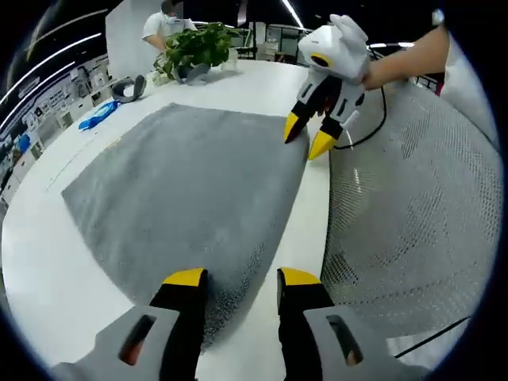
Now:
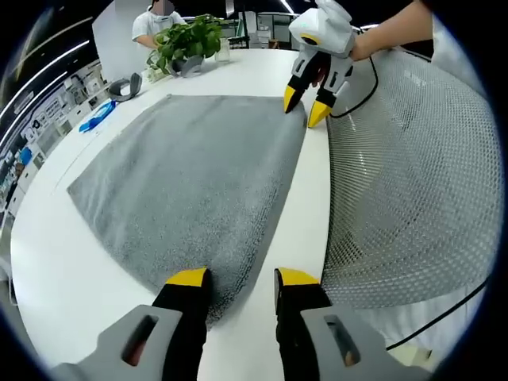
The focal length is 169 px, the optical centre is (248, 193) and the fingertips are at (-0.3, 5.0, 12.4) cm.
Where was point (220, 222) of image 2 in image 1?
[219, 244]
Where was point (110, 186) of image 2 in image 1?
[107, 195]
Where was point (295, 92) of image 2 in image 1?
[298, 120]
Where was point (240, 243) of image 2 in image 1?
[240, 261]
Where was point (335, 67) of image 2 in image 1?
[345, 93]
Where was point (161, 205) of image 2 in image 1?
[160, 223]
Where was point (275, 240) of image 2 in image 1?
[274, 262]
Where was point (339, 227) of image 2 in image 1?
[333, 250]
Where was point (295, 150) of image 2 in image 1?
[295, 180]
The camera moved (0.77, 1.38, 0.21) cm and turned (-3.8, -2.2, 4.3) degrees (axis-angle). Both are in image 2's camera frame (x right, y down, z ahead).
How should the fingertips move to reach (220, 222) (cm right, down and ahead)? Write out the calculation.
Same point in image 1: (219, 244)
Lens distortion: too large to triangulate
Depth ≈ 14.9 cm
Right of the camera ≈ -2.6 cm
Down from the camera ≈ 2.7 cm
Offset = (right, down, depth) - fingertips = (-2.6, 2.7, 14.9) - (-0.3, 5.0, 12.4) = (-2.3, -2.3, 2.5) cm
Is that point where the fingertips would close? no
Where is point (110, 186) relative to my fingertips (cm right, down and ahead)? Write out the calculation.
Same point in image 1: (107, 195)
Lens distortion: too large to triangulate
Depth ≈ 18.7 cm
Right of the camera ≈ -20.4 cm
Down from the camera ≈ -0.9 cm
Offset = (right, down, depth) - fingertips = (-20.4, -0.9, 18.7) - (-0.3, 5.0, 12.4) = (-20.1, -5.9, 6.3) cm
Is that point where the fingertips would close? no
